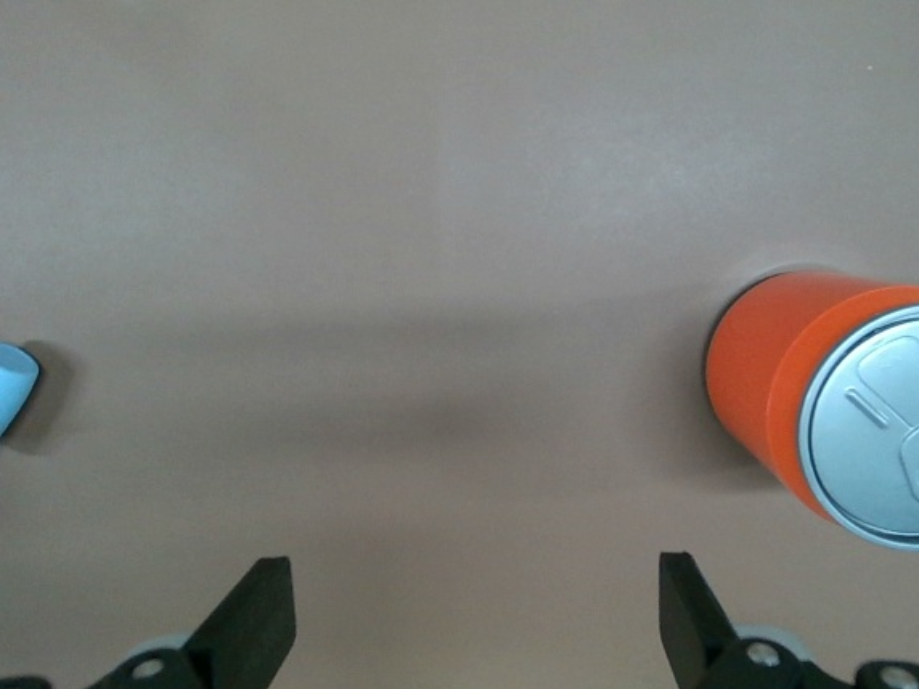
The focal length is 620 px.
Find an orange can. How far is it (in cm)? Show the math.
Pixel: (876, 394)
Edges: (852, 530), (889, 283)
Size in pixels = sqrt((889 - 852)**2 + (530 - 283)**2) = 250 px
Real size ~ 16.9 cm
Depth = focal length * real size / size in pixels = 620 * 16.9 / 250 = 41.9 cm
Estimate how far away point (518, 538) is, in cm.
64.3
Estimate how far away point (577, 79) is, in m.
0.56
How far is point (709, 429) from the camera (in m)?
0.61
